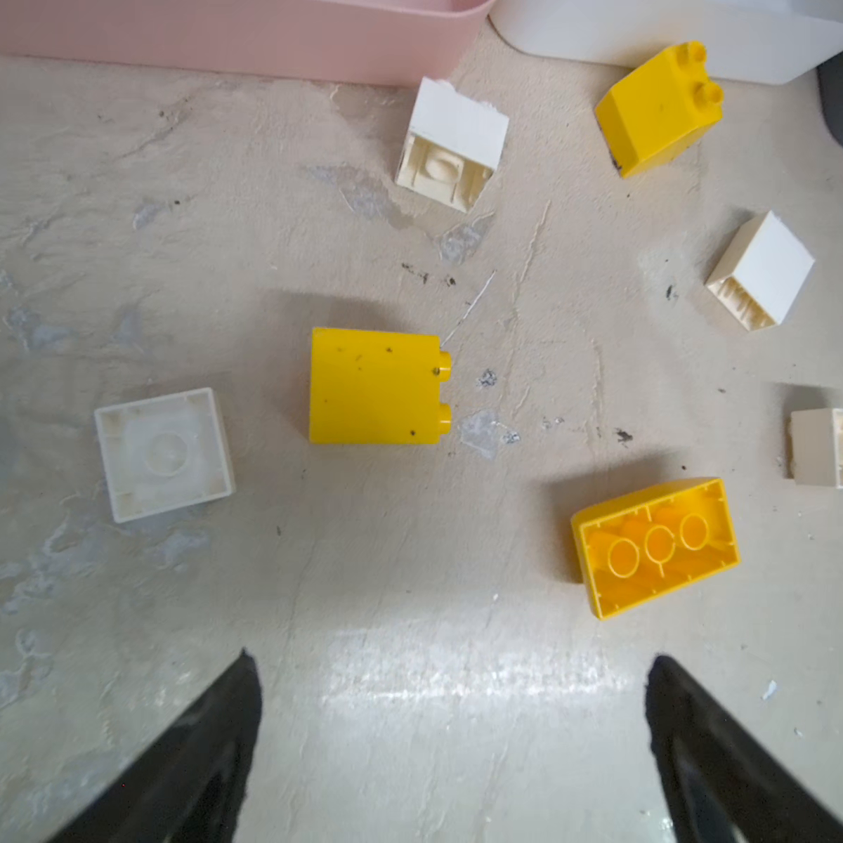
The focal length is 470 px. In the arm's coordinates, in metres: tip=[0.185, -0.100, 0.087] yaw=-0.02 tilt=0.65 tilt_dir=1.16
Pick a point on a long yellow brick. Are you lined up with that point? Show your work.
Long yellow brick: pixel (656, 548)
Where the gripper would land if lowered straight down: (387, 590)
Error right in the picture: about 0.096 m
Error up in the picture: about 0.012 m
Picture right, in the arm's axes = (cos(yaw), sin(yaw)) = (cos(-0.02), sin(-0.02)) = (1.000, -0.020)
Picture up, in the arm's axes = (-sin(yaw), cos(yaw)) = (0.020, 1.000)
Move = error right * picture right + error up * picture up = 0.096 * (1.000, -0.020) + 0.012 * (0.020, 1.000) = (0.096, 0.010) m
Target = tip + move = (0.185, -0.100) + (0.096, 0.010) = (0.281, -0.090) m
Length of the move = sqrt(0.096^2 + 0.010^2) = 0.097 m
Lined up (within 0.02 m)? 0.097 >= 0.02, so no
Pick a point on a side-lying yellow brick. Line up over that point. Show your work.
Side-lying yellow brick: pixel (372, 384)
Where the gripper would land if lowered straight down: (387, 590)
Error right in the picture: about -0.011 m
Error up in the picture: about 0.062 m
Picture right, in the arm's axes = (cos(yaw), sin(yaw)) = (cos(-0.02), sin(-0.02)) = (1.000, -0.020)
Picture up, in the arm's axes = (-sin(yaw), cos(yaw)) = (0.020, 1.000)
Move = error right * picture right + error up * picture up = -0.011 * (1.000, -0.020) + 0.062 * (0.020, 1.000) = (-0.010, 0.062) m
Target = tip + move = (0.185, -0.100) + (-0.010, 0.062) = (0.175, -0.038) m
Length of the move = sqrt((-0.010)^2 + 0.062^2) = 0.063 m
Lined up to begin with (within 0.02 m)? 0.063 >= 0.02, so no
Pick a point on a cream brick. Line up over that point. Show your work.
Cream brick: pixel (163, 455)
Where the gripper would land if lowered straight down: (387, 590)
Error right in the picture: about -0.070 m
Error up in the picture: about 0.043 m
Picture right, in the arm's axes = (cos(yaw), sin(yaw)) = (cos(-0.02), sin(-0.02)) = (1.000, -0.020)
Picture up, in the arm's axes = (-sin(yaw), cos(yaw)) = (0.020, 1.000)
Move = error right * picture right + error up * picture up = -0.070 * (1.000, -0.020) + 0.043 * (0.020, 1.000) = (-0.069, 0.044) m
Target = tip + move = (0.185, -0.100) + (-0.069, 0.044) = (0.116, -0.056) m
Length of the move = sqrt((-0.069)^2 + 0.044^2) = 0.082 m
Lined up to begin with (within 0.02 m)? 0.082 >= 0.02, so no
